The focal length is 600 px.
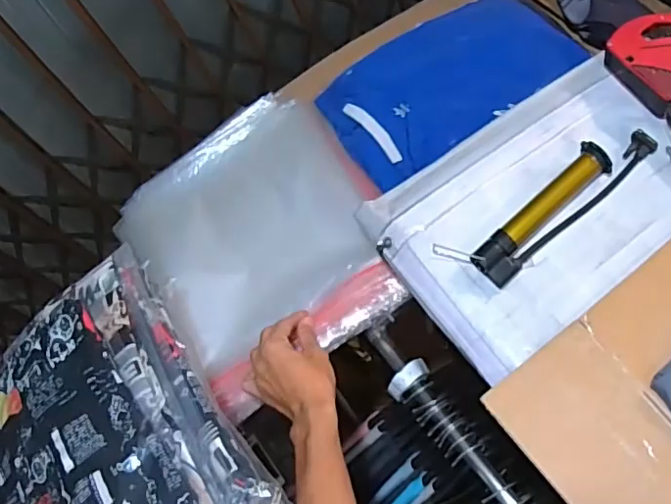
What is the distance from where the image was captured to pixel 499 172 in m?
0.662

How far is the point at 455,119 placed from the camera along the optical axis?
31.51 inches

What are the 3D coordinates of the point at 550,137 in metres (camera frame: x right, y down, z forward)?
(0.244, -0.137, 0.660)

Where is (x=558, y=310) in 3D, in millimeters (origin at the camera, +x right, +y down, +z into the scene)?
(223, 57, 573)

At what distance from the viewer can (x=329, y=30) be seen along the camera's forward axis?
1.753 metres

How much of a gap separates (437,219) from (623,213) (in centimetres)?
20.4

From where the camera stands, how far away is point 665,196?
590 millimetres

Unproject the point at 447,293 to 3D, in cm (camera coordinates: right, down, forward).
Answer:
(11.5, 4.3, 61.4)

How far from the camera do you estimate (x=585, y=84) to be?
0.678m

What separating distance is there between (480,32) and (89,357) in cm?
70.5

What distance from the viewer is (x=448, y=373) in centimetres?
76.3

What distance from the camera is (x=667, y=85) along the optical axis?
0.599 meters

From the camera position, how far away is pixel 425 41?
896 millimetres

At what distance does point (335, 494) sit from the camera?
528 mm
